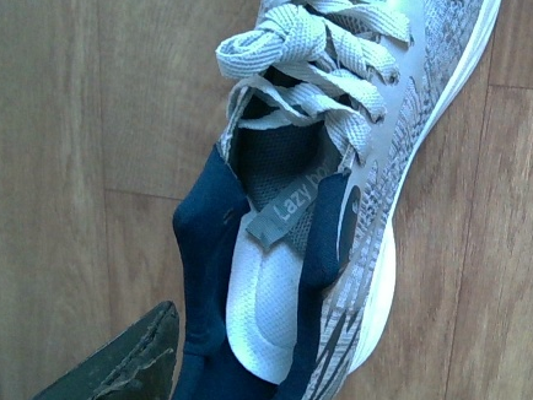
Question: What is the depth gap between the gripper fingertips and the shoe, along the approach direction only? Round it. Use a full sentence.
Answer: Moving straight along its axis, the tool tip reaches the level of the shoe after 8 cm.

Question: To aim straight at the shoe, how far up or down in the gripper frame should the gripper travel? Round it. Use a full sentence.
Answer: In the gripper's frame, the shoe sits relative to its pointing line, up or down, at 4 cm up.

